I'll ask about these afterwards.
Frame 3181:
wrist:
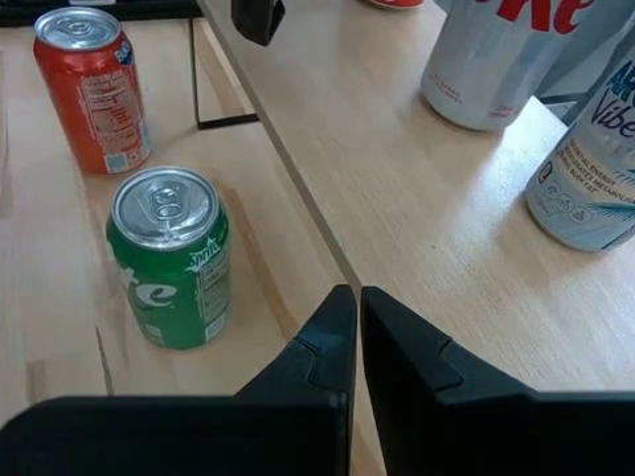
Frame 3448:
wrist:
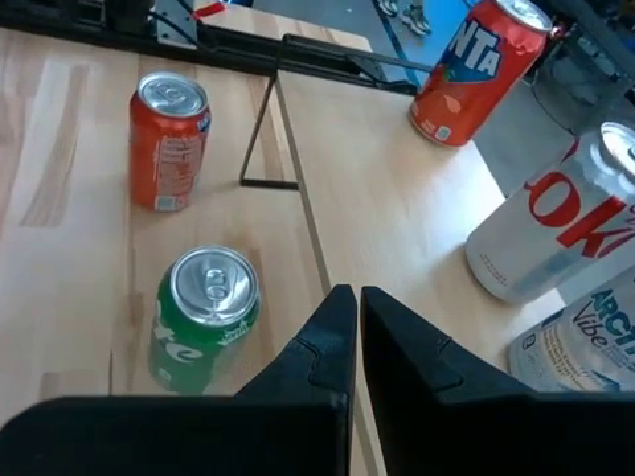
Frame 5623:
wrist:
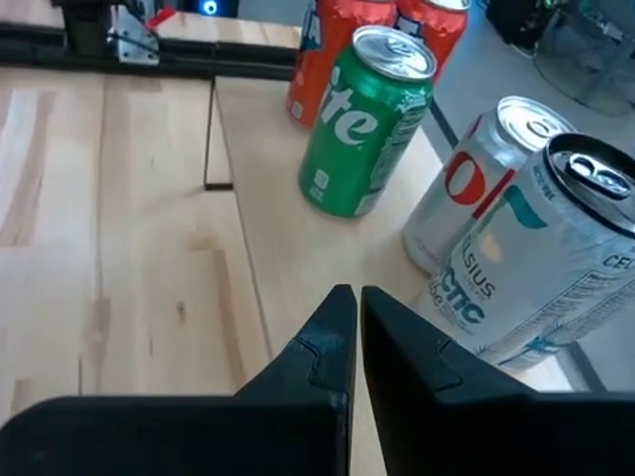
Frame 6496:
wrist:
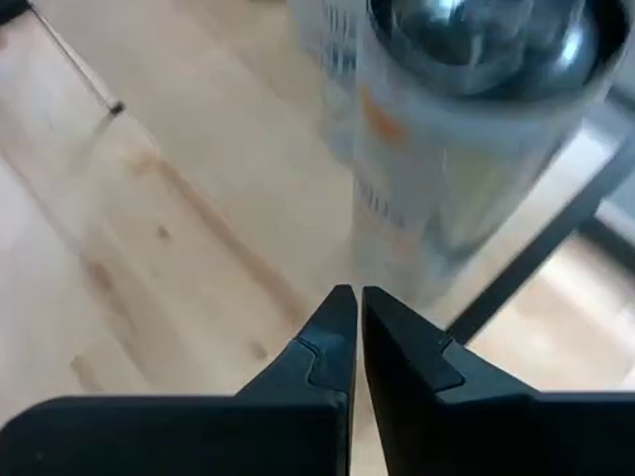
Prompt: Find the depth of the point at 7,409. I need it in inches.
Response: I'd say 13.9 inches.

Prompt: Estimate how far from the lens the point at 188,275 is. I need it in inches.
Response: It's roughly 15.3 inches from the lens.

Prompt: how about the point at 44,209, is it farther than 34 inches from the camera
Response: no

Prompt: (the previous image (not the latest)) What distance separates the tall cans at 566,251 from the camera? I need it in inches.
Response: It's about 6.0 inches away.

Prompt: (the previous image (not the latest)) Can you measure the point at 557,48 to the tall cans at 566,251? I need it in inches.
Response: It's about 149.4 inches.

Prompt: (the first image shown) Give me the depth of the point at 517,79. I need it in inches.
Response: Around 8.7 inches.

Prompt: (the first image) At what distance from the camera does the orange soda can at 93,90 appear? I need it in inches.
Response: I'd estimate 12.0 inches.

